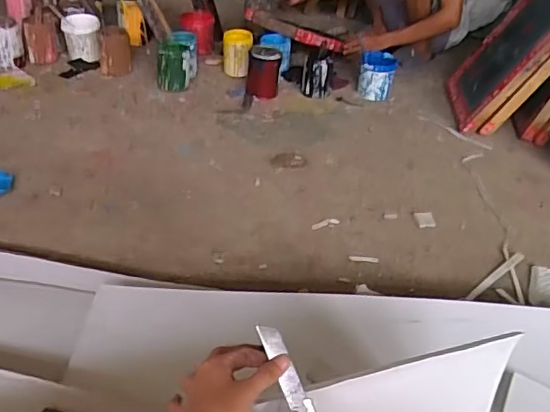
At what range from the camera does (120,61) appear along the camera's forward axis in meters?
1.785

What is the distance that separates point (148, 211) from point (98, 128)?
1.362ft

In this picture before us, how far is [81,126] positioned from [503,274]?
113.6 cm

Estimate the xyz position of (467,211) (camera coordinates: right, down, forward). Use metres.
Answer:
(0.457, 0.014, 1.293)

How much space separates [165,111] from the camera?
5.318 ft

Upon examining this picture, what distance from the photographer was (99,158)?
4.526 ft

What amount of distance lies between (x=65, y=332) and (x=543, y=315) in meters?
0.843

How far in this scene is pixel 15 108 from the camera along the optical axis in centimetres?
156.7

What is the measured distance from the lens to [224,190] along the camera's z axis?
131.0cm

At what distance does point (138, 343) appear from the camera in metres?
0.826

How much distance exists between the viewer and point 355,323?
861mm

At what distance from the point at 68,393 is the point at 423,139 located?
3.848 ft

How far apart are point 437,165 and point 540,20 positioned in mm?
569

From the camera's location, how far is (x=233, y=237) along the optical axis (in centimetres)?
118.2

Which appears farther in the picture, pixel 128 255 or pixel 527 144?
pixel 527 144

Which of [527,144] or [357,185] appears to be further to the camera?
[527,144]

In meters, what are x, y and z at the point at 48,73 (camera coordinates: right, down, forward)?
(-0.744, -0.435, 1.786)

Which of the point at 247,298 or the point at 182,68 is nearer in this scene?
the point at 247,298

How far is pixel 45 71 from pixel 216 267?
1089 millimetres

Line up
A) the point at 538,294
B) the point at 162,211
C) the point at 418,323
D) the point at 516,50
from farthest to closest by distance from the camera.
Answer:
the point at 516,50 → the point at 162,211 → the point at 538,294 → the point at 418,323

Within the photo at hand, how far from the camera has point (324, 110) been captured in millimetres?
1707

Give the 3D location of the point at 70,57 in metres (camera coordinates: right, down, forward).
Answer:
(-0.703, -0.511, 1.871)

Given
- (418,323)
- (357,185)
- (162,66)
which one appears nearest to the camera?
(418,323)
